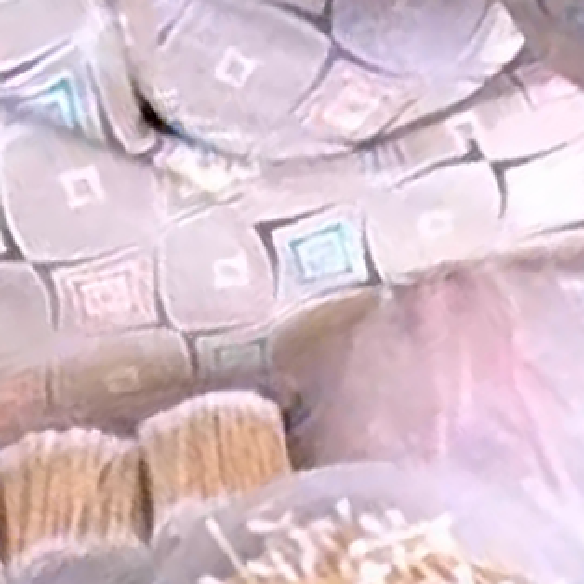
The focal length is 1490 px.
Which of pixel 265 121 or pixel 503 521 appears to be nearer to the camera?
pixel 503 521

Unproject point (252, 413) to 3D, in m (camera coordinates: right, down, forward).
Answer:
(-0.017, 0.051, 0.631)

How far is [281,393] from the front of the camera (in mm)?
667

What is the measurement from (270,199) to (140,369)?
0.311ft

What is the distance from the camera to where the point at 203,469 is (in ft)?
1.983

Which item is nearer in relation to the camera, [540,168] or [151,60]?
[151,60]

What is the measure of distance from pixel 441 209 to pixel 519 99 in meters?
0.059

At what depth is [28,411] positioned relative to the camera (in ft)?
2.129

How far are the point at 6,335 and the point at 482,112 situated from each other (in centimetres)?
21.6

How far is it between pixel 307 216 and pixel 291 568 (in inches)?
6.71

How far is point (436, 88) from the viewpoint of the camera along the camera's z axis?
2.004ft

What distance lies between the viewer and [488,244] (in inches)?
26.31

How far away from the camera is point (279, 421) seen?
2.115 feet

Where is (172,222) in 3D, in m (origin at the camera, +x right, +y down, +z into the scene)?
(-0.048, -0.028, 0.608)

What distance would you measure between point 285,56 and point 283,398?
0.161 meters

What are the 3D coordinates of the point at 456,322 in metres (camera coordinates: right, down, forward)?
(0.071, 0.013, 0.640)

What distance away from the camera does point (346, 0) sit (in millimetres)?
573

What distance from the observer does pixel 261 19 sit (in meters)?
0.568

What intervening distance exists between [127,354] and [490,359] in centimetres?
15.4

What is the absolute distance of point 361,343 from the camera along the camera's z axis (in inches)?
25.90
